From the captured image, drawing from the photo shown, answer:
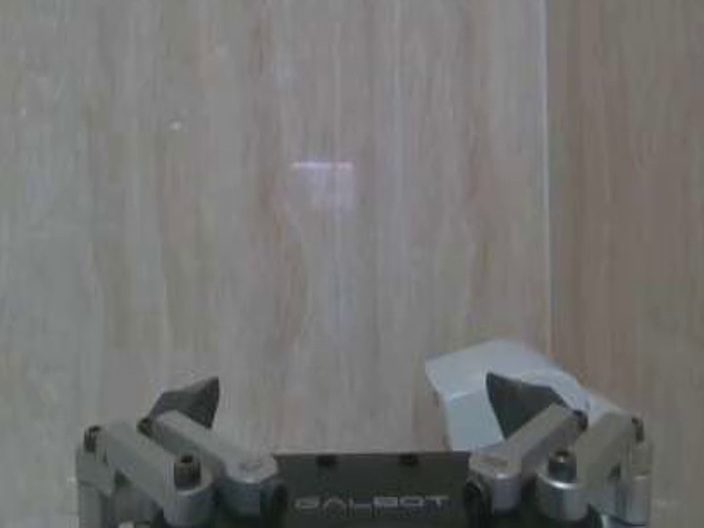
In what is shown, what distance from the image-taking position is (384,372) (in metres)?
0.53

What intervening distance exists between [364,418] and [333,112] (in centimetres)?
21.8

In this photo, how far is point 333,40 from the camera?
53.1cm

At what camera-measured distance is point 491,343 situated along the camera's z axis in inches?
20.09

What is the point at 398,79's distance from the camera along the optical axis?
534 mm

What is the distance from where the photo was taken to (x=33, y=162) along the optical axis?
510mm

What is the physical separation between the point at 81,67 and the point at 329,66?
0.773 feet

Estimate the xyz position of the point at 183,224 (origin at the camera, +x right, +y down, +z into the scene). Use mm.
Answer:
(-159, -28, 520)

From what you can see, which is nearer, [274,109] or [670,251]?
[670,251]

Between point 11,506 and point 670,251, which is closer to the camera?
point 670,251

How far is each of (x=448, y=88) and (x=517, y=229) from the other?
0.396ft

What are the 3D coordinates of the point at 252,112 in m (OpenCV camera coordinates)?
(-0.096, -0.109, 0.525)

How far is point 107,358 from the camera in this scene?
0.51 meters

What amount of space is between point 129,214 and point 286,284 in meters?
0.16

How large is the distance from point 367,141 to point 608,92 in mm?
212

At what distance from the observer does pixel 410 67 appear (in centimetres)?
53.5

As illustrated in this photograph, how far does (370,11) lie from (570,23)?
7.57 inches

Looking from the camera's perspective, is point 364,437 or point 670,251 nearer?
point 670,251

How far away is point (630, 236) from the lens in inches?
18.01

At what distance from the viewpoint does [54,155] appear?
0.51 metres

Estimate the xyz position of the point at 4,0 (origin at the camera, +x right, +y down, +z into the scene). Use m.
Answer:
(-0.330, -0.187, 0.507)
